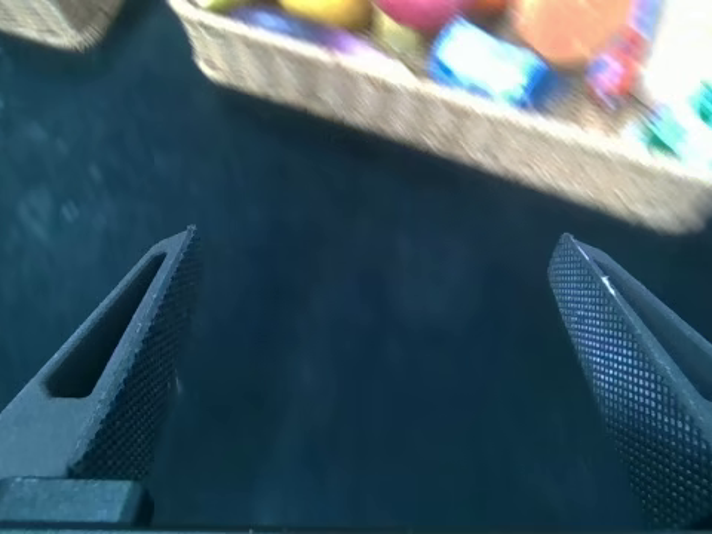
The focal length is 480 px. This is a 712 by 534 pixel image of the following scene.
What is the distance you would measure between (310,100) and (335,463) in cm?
25.8

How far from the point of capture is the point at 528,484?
29.3cm

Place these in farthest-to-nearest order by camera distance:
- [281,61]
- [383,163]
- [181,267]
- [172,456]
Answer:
[383,163], [281,61], [172,456], [181,267]

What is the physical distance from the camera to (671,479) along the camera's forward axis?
0.081 m

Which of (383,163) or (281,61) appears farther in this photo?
(383,163)

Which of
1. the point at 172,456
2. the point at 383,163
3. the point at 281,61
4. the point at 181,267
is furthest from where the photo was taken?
the point at 383,163

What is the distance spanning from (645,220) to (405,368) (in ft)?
0.649

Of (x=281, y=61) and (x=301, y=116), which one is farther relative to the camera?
(x=301, y=116)

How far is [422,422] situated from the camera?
0.306 metres

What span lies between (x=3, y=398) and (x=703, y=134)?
469 mm

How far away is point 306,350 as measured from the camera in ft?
1.051

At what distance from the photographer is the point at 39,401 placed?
7.5 centimetres

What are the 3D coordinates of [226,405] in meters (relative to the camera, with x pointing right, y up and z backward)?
(-0.085, -0.091, -0.311)

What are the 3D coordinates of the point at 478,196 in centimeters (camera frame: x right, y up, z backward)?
(8.8, 5.1, -35.2)

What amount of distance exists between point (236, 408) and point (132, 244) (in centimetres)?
14.3

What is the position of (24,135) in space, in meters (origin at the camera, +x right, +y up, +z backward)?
(-0.265, 0.105, -0.375)

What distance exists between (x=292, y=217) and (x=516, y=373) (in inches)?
7.32

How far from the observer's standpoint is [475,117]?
310 mm

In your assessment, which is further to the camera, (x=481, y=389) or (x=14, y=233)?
(x=14, y=233)

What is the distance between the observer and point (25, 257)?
1.130 feet

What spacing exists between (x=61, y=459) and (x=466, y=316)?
282 mm

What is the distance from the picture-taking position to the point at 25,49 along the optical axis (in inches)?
15.72

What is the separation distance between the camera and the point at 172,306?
0.104 metres
